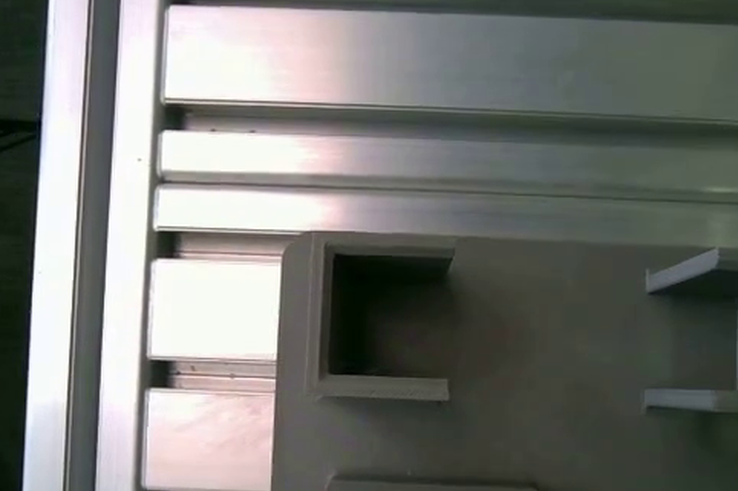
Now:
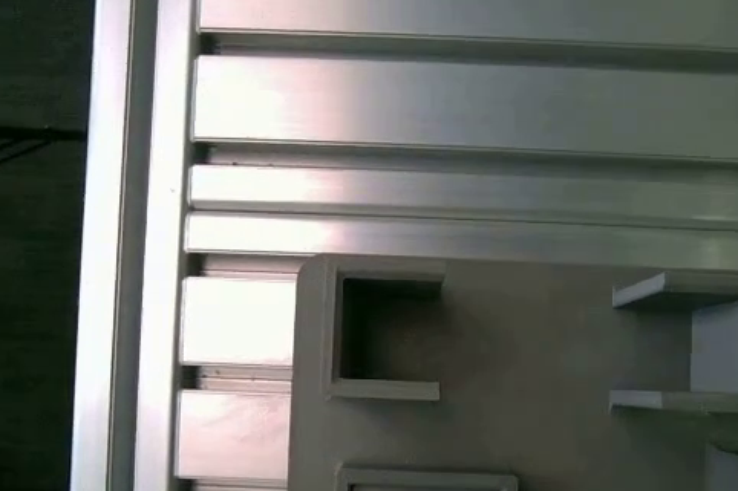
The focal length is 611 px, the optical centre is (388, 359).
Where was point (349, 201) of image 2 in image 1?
[342, 172]
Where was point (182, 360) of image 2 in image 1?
[151, 354]
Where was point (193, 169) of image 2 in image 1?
[163, 134]
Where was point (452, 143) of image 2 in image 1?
[461, 105]
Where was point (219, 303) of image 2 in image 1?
[194, 289]
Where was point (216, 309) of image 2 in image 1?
[190, 296]
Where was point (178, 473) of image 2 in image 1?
[146, 484]
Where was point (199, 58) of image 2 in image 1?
[171, 9]
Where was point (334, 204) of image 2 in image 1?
[324, 175]
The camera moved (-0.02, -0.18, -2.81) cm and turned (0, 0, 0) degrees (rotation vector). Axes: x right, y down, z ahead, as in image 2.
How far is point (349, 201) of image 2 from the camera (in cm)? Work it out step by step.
In image 1: (342, 172)
Lens distortion: small
Without the rotation = (342, 172) rotated by (0, 0, 0) degrees = (342, 172)
Disparity in y = 172 - 201 = -29 px
Pixels from centre = 172 - 359 = -187 px
Depth = (focal length * move down - pixels from centre * move ahead) / disparity = (611 * (-0.18) - (-187) * (-2.81)) / (-29) = (-109.98 - 525.47) / (-29) = -635.45 / (-29) = 21.9 cm
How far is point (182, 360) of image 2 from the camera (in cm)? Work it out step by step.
In image 1: (151, 354)
Lens distortion: small
Without the rotation = (151, 354) rotated by (0, 0, 0) degrees = (151, 354)
Disparity in x = 151 - 182 = -31 px
Pixels from centre = 151 - 388 = -237 px
Depth = (focal length * move right - pixels from centre * move ahead) / disparity = (611 * (-0.02) - (-237) * (-2.81)) / (-31) = (-12.22 - 665.97) / (-31) = -678.19 / (-31) = 21.9 cm
